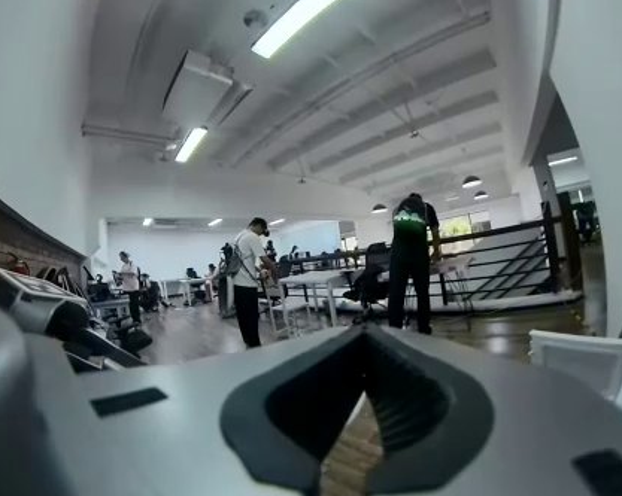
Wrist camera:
(1) What's the range from the camera to the spot at [305, 115] (centimetres)? No need to be exact. Say it as you would aloud.
Solution: three hundred twenty-four centimetres
(2) What's the range from the camera to the spot at [254, 46] (centimetres)? No need to be exact. Say it as you would aloud.
Solution: one hundred fifty centimetres
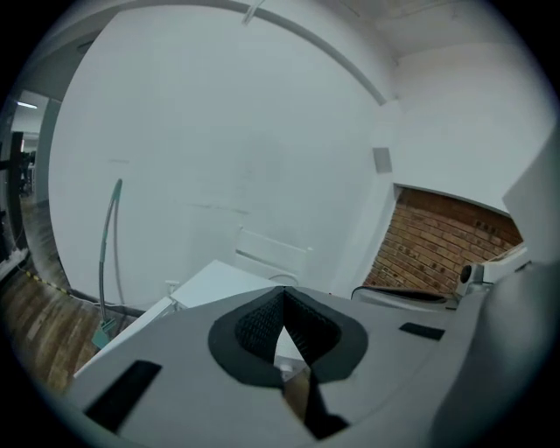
(3) What's the range from the camera to the spot at [272, 261] (centimetres)? No need to be exact. Say it as you would aloud.
Solution: fifty-seven centimetres
(4) What's the range from the camera to the spot at [190, 207] (centimetres)? No need to be exact. Say it as you would aloud.
Solution: fifty-four centimetres
